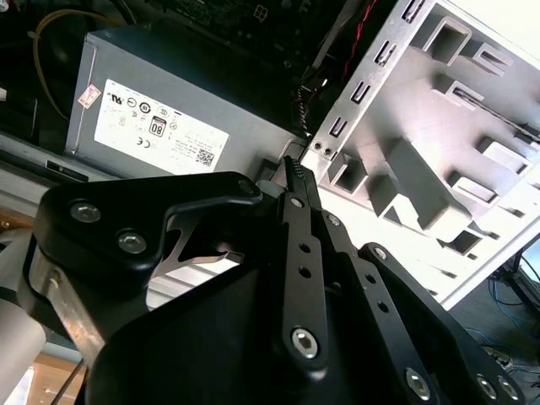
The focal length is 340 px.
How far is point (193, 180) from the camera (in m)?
0.11
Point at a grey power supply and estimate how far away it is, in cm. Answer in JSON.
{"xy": [170, 103], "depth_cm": 19.9}
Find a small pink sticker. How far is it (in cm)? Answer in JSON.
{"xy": [90, 94], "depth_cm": 19.7}
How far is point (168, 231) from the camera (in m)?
0.10
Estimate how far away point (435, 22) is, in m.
0.28
